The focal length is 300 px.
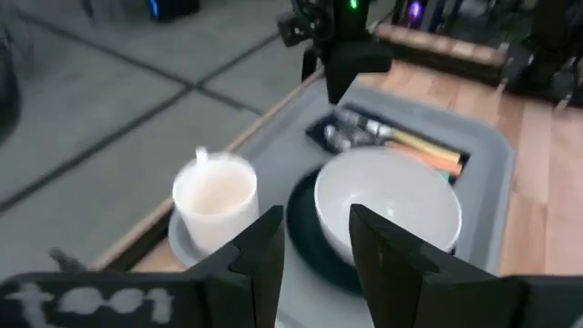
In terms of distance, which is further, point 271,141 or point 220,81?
point 220,81

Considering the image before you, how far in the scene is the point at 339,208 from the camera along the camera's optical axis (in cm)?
35.1

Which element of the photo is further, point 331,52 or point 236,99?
point 236,99

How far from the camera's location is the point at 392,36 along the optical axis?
0.757 meters

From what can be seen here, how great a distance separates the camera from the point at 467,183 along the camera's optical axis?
1.404 ft

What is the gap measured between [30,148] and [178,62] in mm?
1232

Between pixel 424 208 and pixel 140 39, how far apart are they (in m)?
3.215

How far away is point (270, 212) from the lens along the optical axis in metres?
0.097

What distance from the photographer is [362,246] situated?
0.092m

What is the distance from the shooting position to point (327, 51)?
1.228 feet

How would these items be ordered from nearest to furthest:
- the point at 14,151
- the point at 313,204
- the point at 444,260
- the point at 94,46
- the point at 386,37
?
1. the point at 444,260
2. the point at 313,204
3. the point at 386,37
4. the point at 14,151
5. the point at 94,46

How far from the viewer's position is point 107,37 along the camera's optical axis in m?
2.834

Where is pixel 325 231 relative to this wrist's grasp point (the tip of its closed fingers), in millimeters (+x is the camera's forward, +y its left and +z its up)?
(188, -22, -46)

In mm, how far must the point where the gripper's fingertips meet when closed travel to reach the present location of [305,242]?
237

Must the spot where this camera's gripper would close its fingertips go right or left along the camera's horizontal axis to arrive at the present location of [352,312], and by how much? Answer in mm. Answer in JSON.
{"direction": "right", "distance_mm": 51}

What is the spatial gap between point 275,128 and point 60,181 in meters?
1.630

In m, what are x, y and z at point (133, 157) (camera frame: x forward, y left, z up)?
(1.705, 0.929, 0.057)

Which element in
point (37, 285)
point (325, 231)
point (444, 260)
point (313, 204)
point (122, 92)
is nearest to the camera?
point (37, 285)

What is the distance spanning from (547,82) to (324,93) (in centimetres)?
43.1

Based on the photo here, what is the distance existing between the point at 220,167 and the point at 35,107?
2.460m

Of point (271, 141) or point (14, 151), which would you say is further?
point (14, 151)

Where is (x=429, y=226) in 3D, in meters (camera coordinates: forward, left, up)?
(0.324, -0.150, -0.065)

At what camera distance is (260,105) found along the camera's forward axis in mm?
2072

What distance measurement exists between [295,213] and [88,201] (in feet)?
5.013

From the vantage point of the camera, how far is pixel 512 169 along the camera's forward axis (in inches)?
16.61

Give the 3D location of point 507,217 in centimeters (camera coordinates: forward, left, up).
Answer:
(39.1, -28.7, -6.7)

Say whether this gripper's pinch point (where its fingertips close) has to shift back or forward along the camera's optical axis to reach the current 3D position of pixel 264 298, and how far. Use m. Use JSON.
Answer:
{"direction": "back", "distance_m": 0.044}
